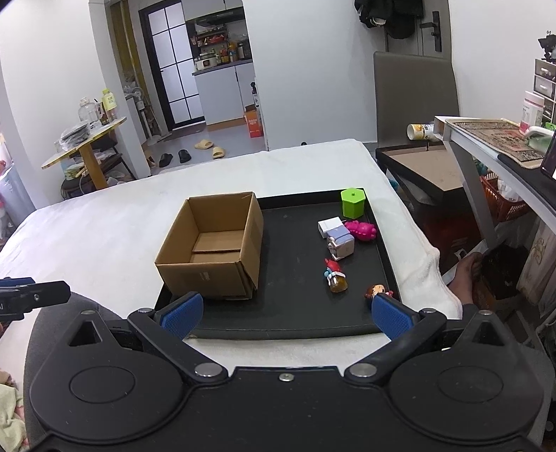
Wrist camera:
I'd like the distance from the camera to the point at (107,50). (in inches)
It's about 53.7 inches away.
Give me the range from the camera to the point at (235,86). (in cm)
I'd estimate 250.6 centimetres.
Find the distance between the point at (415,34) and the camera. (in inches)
It's roughly 37.2 inches from the lens.
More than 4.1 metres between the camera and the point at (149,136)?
no
